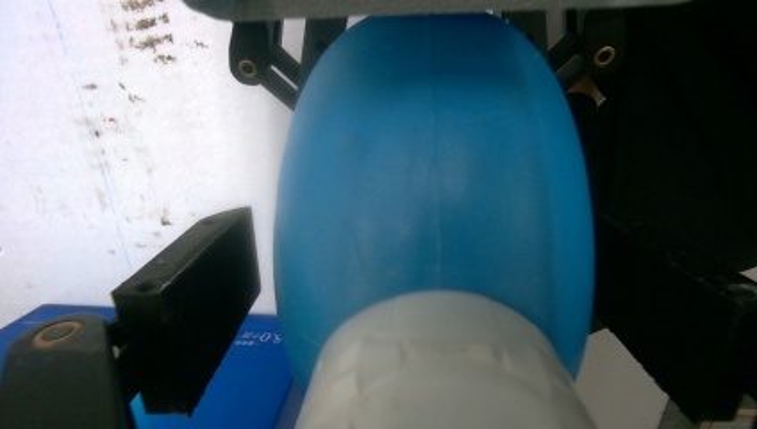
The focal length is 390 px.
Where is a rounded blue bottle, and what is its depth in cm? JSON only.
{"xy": [434, 188], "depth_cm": 6.7}
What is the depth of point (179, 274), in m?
0.074
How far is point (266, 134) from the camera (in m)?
0.261
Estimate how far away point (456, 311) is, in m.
0.064
